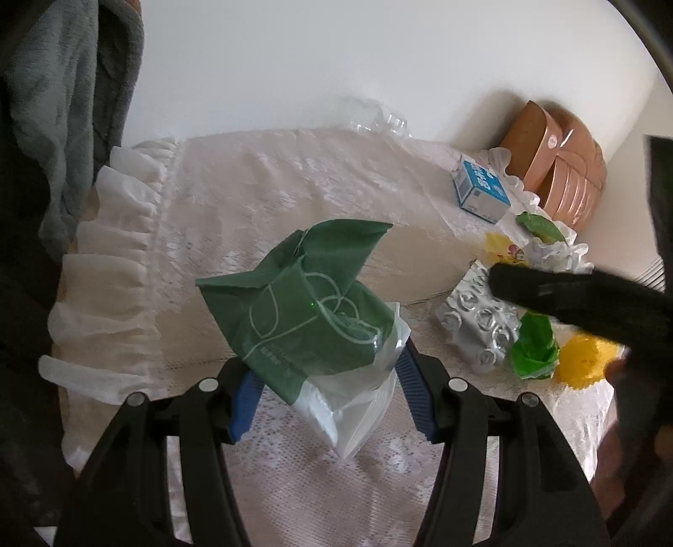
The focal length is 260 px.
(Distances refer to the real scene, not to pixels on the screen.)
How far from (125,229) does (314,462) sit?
231 millimetres

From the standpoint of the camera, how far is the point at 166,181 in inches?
8.52

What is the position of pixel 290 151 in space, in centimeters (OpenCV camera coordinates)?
(-5.1, -15.0, 28.8)

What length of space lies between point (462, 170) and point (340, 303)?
0.33 metres

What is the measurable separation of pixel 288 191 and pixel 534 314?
0.868ft

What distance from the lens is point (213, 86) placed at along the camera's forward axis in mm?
236

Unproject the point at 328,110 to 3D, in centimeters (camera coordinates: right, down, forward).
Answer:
(-0.6, -23.8, 32.5)

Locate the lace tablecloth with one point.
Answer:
(261, 185)

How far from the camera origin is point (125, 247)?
0.533ft

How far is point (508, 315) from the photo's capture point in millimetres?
179

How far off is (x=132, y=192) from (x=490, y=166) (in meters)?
0.62

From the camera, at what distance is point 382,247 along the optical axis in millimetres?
228

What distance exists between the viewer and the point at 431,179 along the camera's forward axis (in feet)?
1.08

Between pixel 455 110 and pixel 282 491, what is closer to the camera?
pixel 282 491

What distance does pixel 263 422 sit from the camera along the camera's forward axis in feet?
0.43

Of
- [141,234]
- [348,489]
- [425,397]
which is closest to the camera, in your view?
[425,397]

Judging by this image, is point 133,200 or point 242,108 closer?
point 133,200

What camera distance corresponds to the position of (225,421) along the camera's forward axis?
0.06 m
